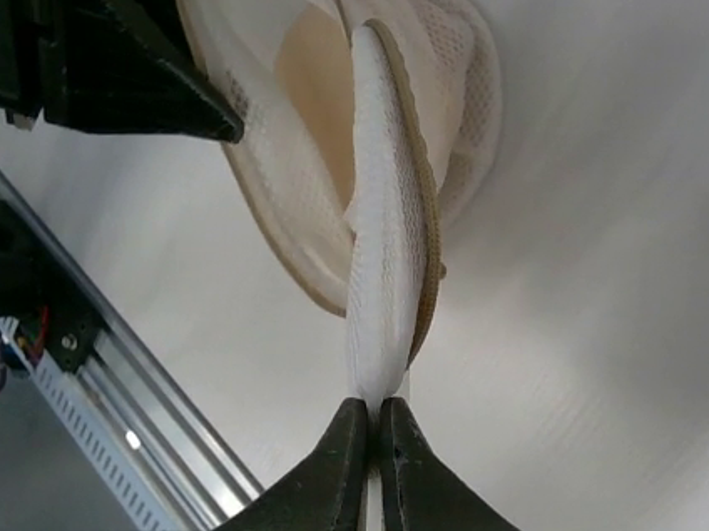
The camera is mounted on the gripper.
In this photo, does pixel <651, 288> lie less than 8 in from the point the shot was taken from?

no

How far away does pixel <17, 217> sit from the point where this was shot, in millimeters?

649 mm.

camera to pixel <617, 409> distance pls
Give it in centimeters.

32.7 cm or so.

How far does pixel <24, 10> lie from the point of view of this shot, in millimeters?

Estimated at 261 mm.

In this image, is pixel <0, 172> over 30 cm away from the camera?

yes

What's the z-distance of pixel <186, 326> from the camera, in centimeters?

Its depth is about 51.9 cm.

